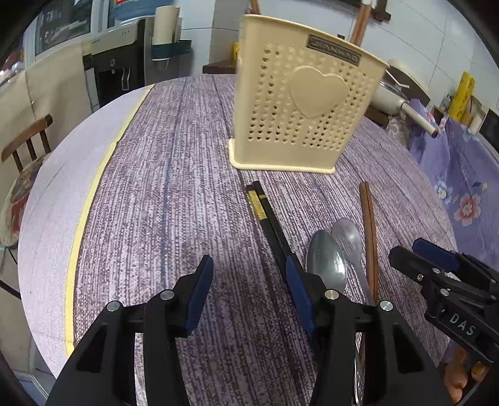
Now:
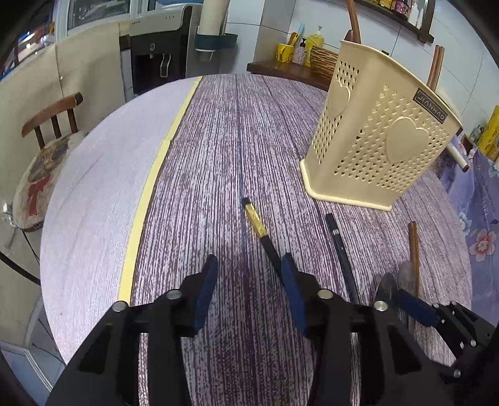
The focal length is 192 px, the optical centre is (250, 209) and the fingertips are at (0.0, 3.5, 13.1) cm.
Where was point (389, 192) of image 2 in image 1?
[323, 151]
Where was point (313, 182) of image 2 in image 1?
[235, 154]
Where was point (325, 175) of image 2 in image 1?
[242, 144]
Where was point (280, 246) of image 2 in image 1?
[197, 212]
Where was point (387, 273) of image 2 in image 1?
[321, 231]
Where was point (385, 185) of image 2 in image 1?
[314, 144]
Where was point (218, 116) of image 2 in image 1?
[160, 115]
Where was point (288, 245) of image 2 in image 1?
[204, 212]
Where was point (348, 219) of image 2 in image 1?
[276, 183]
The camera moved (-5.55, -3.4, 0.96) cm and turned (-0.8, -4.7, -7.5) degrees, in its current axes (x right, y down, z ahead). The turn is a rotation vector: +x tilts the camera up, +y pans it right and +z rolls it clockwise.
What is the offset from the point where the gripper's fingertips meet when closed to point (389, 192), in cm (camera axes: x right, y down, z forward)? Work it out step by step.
Match in image 1: (323, 151)
Lens distortion: too large to triangulate
Estimated depth ≈ 17.5 cm
Right of the camera ≈ 15.9 cm
Down from the camera ≈ -2.0 cm
Offset = (right, down, depth) − fingertips = (15.9, -2.0, 17.5) − (0.0, 3.5, 13.1) = (15.9, -5.5, 4.4) cm
Would closing now pinch that exact spot? no
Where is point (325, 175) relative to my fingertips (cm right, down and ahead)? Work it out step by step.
Match in image 1: (242, 144)
Lens distortion: too large to triangulate
Estimated depth ≈ 16.6 cm
Right of the camera ≈ 7.0 cm
Down from the camera ≈ -3.1 cm
Offset = (right, down, depth) − fingertips = (7.0, -3.1, 16.6) − (0.0, 3.5, 13.1) = (7.0, -6.6, 3.5) cm
Would closing now pinch that exact spot? no
